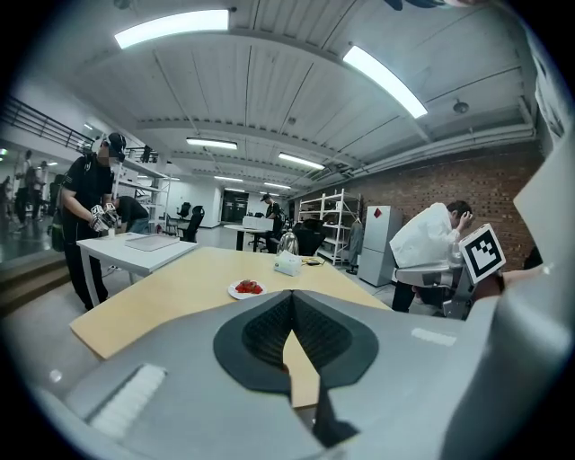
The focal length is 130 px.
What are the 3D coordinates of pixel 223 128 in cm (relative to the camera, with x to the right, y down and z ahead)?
(-133.0, -197.9, 220.4)

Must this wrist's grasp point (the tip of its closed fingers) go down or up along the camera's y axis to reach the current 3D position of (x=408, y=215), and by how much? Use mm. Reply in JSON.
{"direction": "up", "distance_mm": 275}

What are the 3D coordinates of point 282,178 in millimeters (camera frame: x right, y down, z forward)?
(-273, -1869, 5065)

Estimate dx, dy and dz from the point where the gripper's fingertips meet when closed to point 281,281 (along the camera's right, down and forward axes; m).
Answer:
(-0.046, 0.213, 0.513)

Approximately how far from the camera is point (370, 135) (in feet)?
6.905

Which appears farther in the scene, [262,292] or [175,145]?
[175,145]

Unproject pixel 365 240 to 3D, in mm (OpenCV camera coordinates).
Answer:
(1498, 275, 2476)

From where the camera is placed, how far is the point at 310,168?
14.151 ft

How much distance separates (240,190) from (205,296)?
5.033m

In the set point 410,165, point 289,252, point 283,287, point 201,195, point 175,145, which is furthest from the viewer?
point 201,195

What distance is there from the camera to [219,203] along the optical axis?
196.61 inches

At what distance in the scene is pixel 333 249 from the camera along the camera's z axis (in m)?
3.985

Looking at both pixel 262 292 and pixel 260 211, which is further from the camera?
pixel 260 211

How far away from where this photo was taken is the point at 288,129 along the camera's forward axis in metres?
2.405

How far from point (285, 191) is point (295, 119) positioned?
3.278 m

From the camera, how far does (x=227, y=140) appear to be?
2.874 metres

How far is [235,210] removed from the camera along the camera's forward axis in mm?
4906

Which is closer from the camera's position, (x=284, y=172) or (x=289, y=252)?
(x=289, y=252)

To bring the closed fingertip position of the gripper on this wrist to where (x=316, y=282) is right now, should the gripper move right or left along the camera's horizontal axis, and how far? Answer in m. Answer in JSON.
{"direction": "right", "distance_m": 0.131}

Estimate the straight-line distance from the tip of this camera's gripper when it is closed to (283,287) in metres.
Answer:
0.511

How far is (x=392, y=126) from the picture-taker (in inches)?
66.24

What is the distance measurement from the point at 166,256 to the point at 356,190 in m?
4.099

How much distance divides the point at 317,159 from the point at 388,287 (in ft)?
11.758

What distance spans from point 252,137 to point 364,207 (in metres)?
3.113

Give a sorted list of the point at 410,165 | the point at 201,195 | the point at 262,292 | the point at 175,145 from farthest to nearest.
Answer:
the point at 201,195
the point at 175,145
the point at 410,165
the point at 262,292

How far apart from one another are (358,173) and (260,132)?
2.589 m

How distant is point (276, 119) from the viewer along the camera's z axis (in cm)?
212.4
